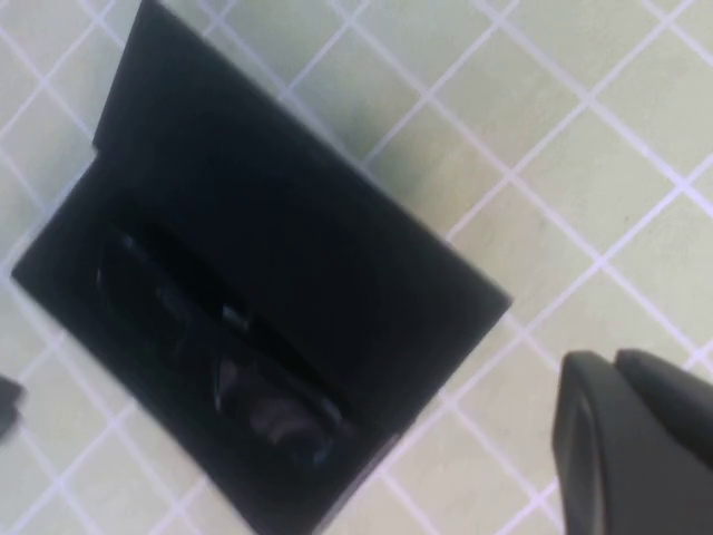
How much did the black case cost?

I can't tell the price of the case from a photo.

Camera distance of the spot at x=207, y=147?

249 mm

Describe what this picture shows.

An open black case with dark glasses inside lies on a beige surface with a grid of pale lines, with dark gripper parts at the edges of the view.

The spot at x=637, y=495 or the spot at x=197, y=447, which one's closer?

the spot at x=637, y=495

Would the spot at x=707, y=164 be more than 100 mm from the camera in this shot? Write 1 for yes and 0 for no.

1

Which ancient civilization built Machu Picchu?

Machu Picchu was built by the Inca.

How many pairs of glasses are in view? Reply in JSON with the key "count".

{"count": 1}

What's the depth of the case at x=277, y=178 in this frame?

237 mm

